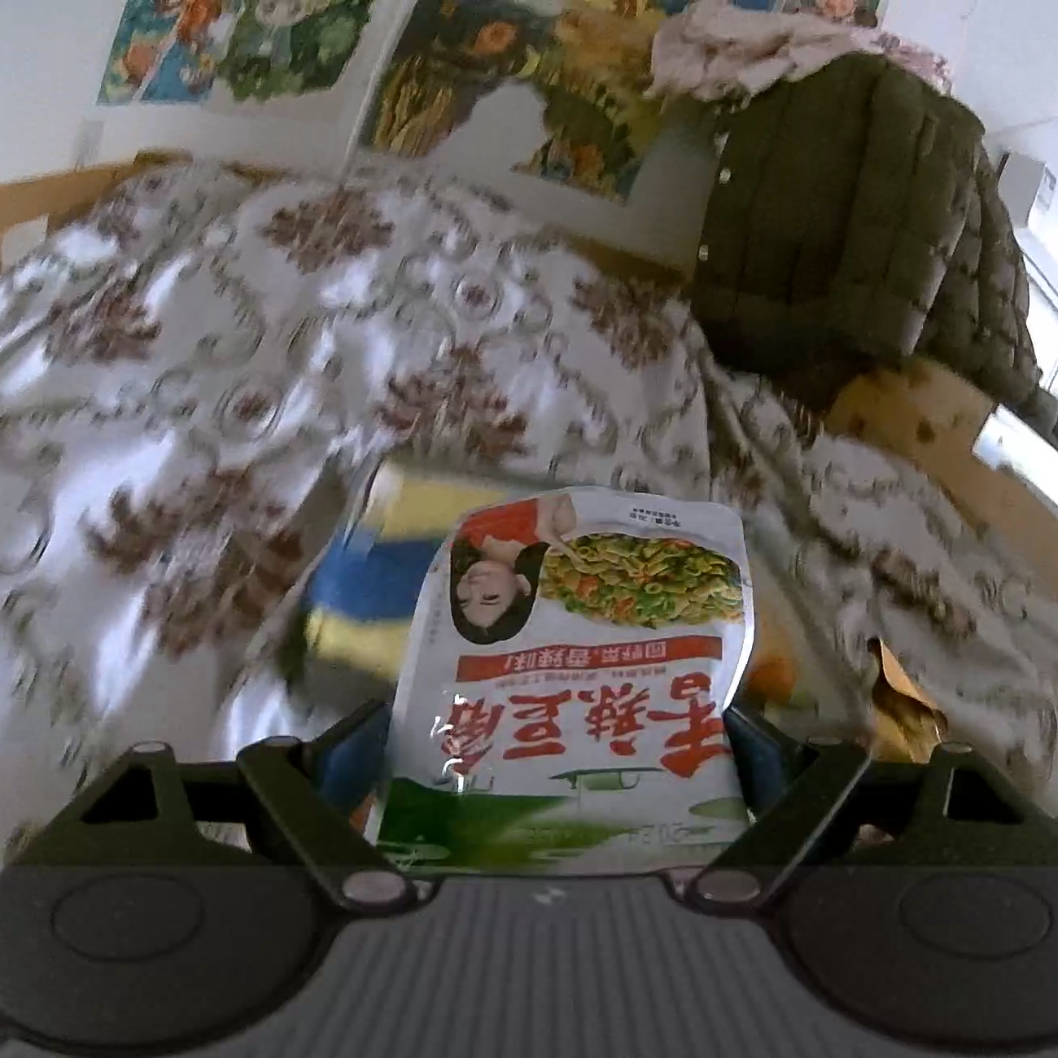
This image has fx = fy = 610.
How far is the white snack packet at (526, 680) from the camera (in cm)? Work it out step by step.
True size ≈ 8.1 cm
Endpoints: (401, 677), (738, 687)
Size in the image = √((738 - 401)² + (687 - 677)²) = 337 px
Distance from the camera = focal length × true size / size in the image = 610 × 8.1 / 337 = 14.7 cm
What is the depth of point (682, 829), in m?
0.11
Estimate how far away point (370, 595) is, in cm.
37.2
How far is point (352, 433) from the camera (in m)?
0.51
